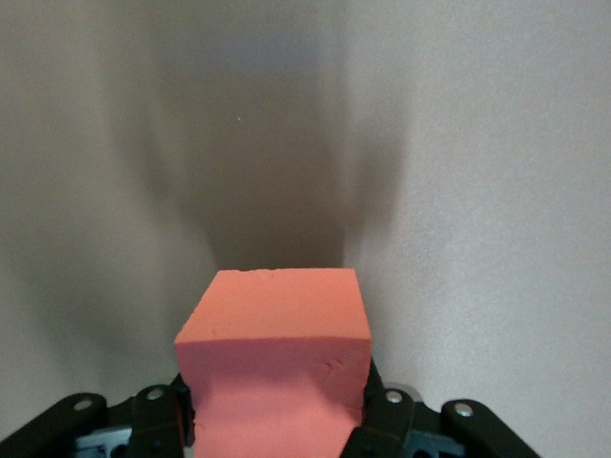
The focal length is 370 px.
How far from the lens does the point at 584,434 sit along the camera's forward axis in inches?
8.34

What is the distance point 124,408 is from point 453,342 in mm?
167

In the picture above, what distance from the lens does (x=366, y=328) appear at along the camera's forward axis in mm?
114

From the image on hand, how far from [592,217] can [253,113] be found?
16.8 cm

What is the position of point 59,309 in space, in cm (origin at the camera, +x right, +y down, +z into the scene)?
(-16.3, 5.0, 24.0)

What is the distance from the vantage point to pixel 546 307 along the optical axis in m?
0.190

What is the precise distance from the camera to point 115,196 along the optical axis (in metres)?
0.206

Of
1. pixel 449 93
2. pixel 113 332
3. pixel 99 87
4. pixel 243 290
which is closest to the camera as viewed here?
pixel 243 290

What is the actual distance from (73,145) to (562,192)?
0.249 metres

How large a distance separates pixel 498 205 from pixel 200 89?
155 millimetres

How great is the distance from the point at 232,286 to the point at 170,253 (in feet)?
0.284

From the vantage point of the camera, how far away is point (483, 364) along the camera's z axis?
207 millimetres

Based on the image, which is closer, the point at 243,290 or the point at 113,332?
the point at 243,290

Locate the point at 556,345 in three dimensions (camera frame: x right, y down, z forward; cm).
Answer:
(13.3, 6.0, 19.6)

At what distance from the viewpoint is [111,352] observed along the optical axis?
0.246 metres

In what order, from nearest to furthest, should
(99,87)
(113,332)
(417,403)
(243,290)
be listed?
(417,403), (243,290), (99,87), (113,332)

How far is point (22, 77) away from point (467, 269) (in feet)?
0.822

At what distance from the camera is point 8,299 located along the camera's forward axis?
0.244 m

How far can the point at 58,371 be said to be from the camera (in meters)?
0.260

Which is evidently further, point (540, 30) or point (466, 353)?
point (466, 353)

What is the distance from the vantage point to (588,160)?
165 millimetres

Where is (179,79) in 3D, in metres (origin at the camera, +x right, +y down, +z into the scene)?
(-0.063, -0.075, 0.179)
